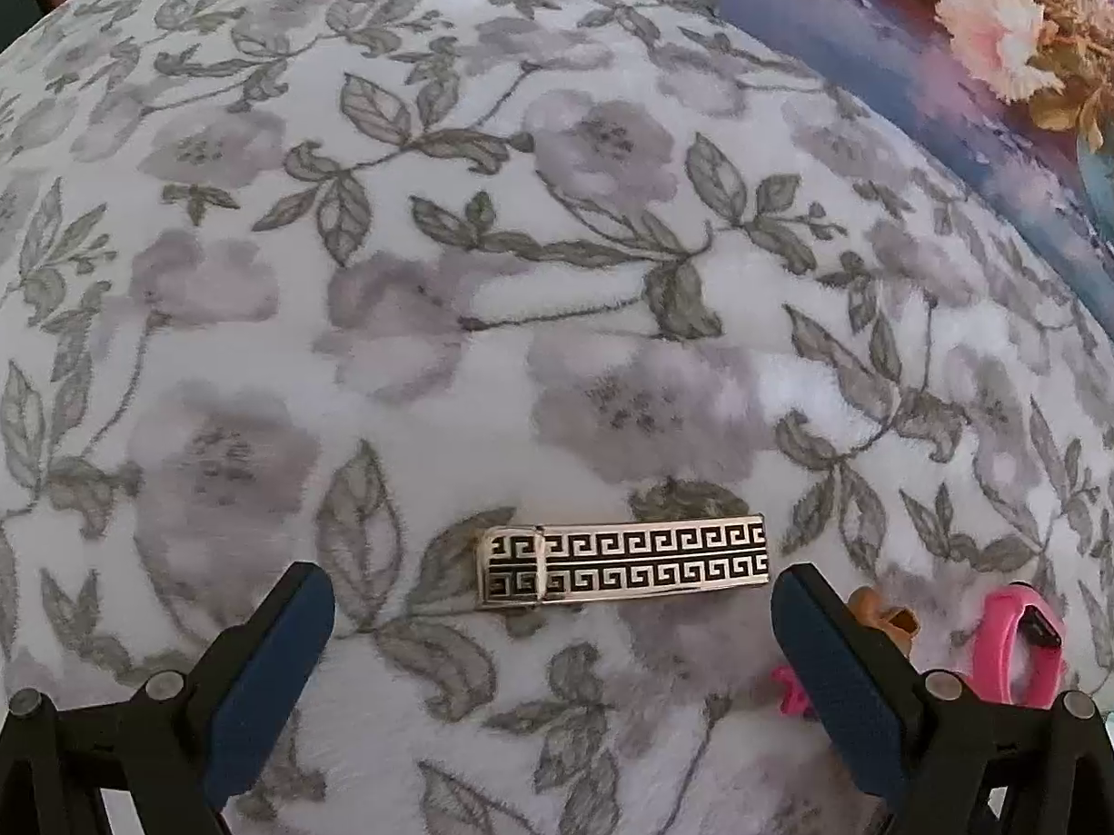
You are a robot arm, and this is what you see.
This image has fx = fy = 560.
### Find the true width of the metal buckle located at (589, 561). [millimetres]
19 mm, roughly.

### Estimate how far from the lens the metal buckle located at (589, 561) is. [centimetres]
Around 14 cm.

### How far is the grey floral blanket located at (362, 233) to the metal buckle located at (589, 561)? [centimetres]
My estimate is 13 cm.

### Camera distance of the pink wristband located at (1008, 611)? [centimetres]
About 15 cm from the camera.

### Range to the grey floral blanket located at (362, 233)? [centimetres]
Its depth is about 18 cm.

